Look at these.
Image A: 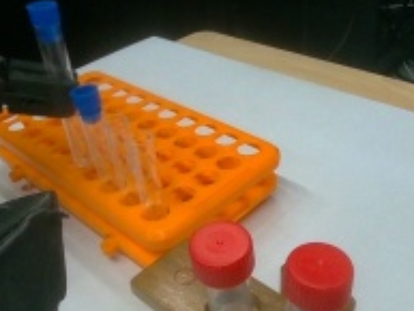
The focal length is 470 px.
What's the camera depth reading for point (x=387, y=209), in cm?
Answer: 34.1 cm.
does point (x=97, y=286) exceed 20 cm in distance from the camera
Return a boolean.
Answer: True
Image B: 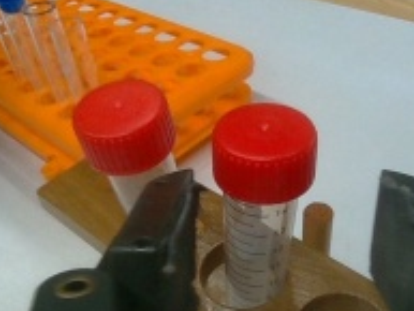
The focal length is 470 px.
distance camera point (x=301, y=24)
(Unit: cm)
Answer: 41.5 cm.
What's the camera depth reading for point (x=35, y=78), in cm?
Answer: 26.4 cm.
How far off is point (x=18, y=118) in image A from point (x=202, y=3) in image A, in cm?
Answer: 142.5 cm.
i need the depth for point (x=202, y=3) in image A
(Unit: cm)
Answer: 174.1 cm.
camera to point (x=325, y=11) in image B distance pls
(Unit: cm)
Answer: 43.0 cm.
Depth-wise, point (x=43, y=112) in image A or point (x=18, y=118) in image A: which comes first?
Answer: Point (x=43, y=112) in image A.
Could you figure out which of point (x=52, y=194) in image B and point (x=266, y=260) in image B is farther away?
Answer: Point (x=52, y=194) in image B.
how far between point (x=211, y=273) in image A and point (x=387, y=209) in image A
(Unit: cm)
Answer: 24.0 cm.
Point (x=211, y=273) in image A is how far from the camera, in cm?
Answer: 14.3 cm.
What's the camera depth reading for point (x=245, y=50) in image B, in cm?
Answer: 28.8 cm.
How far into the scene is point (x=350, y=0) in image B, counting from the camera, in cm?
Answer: 48.7 cm.
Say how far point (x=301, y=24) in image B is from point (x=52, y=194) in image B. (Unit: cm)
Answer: 32.1 cm.
